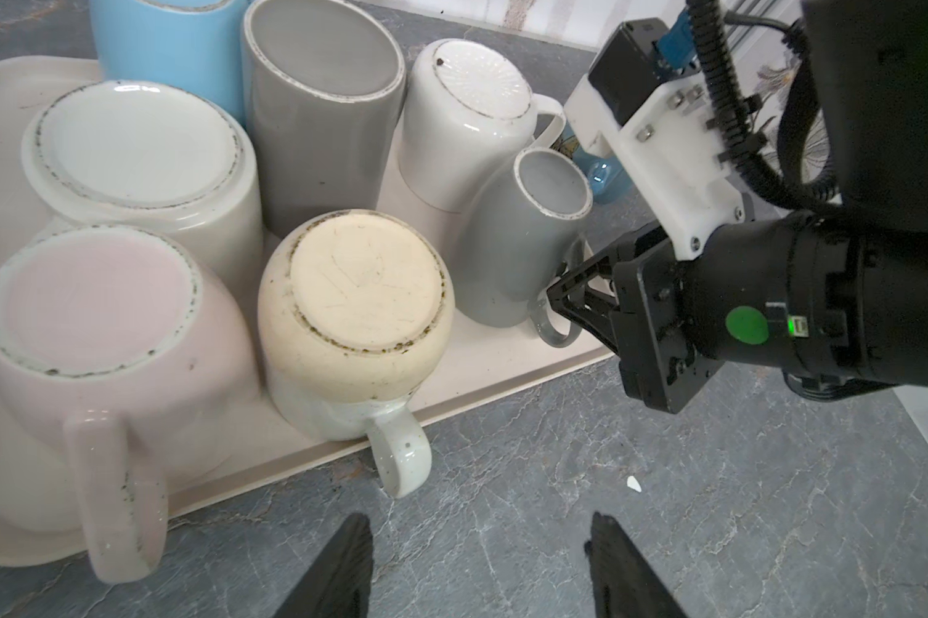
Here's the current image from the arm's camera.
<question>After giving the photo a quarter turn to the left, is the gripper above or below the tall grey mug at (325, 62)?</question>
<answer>above</answer>
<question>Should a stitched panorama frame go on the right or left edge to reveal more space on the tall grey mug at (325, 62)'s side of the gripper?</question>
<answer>left</answer>
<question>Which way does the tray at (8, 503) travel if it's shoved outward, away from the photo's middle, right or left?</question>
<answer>left</answer>
